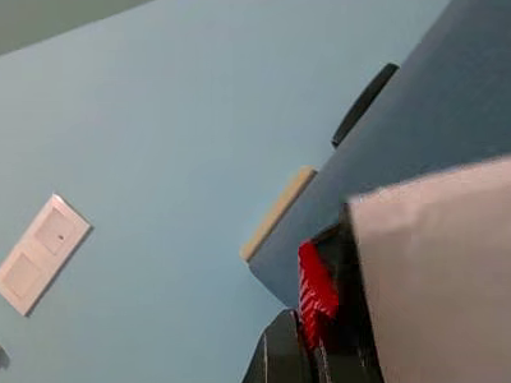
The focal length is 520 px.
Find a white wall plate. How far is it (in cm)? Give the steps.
Location: (41, 255)
Opposite edges: (6, 300), (73, 209)
Apparent size = √((73 - 6)² + (300 - 209)²) = 113 px
Actual size ≈ 17.3 cm
Depth = focal length × actual size / apparent size = 520 × 17.3 / 113 = 79.6 cm
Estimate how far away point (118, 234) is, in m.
0.783
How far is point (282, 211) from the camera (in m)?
0.677
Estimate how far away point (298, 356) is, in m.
0.085
